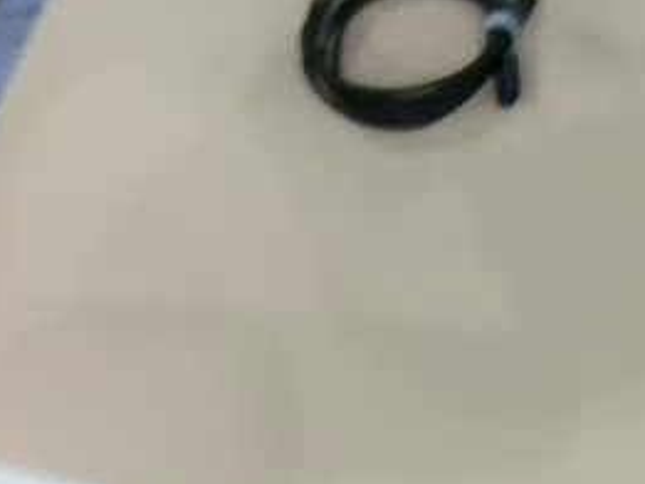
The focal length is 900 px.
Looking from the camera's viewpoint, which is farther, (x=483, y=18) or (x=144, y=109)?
(x=144, y=109)

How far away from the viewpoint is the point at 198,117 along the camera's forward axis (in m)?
0.573

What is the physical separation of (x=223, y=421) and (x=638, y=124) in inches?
11.05

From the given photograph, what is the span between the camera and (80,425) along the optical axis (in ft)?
1.613

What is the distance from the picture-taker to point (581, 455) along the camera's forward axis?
40.3 cm

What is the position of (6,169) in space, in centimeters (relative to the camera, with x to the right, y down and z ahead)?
(-22.3, -5.4, 60.6)

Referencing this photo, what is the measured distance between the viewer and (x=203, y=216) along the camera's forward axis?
533 millimetres

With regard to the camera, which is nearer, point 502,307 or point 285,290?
point 502,307

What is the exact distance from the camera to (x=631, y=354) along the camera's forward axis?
0.419 meters

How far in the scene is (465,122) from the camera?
20.17 inches

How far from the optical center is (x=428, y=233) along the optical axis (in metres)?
0.484

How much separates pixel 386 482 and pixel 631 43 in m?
0.295

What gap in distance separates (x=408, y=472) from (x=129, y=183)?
0.262 meters

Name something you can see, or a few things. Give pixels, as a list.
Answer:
- cable (334, 65)

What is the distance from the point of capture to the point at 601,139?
48.1 cm

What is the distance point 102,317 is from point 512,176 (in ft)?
0.821

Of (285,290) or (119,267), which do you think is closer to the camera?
(285,290)

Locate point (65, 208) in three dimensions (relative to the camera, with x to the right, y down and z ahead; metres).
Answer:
(-0.168, -0.023, 0.571)
